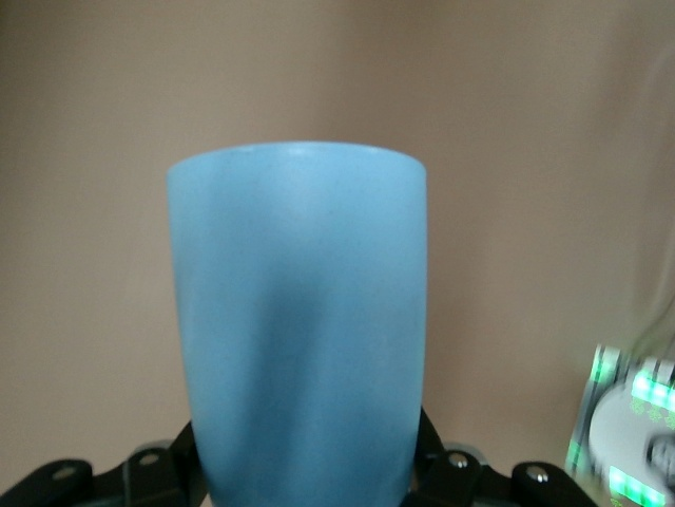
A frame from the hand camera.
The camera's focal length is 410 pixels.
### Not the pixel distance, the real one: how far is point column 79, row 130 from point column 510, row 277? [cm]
58 cm.

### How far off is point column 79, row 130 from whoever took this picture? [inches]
18 in.

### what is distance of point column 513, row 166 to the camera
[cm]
58 cm.

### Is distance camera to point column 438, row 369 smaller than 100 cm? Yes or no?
Yes.

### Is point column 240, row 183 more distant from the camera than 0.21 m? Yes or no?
No.

